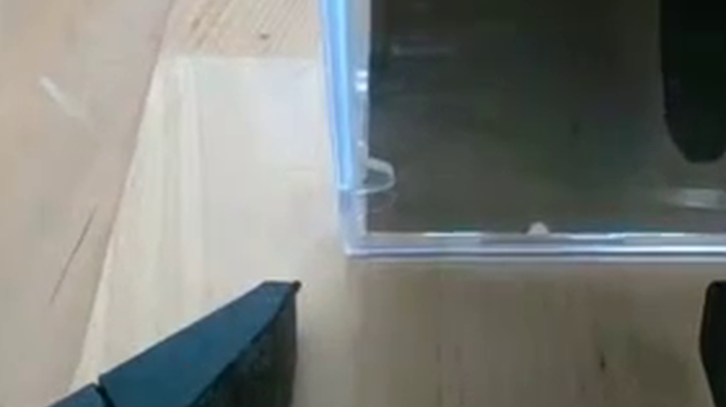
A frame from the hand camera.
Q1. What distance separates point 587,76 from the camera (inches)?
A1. Roughly 3.4in from the viewpoint.

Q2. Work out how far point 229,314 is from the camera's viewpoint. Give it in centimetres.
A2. 9.5cm from the camera.

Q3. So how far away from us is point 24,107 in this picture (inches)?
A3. I'd estimate 5.3in.

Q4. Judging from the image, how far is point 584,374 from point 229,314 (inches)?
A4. Roughly 1.9in.

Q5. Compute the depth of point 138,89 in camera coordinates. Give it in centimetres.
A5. 13.8cm, roughly.

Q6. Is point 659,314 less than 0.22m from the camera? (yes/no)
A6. yes

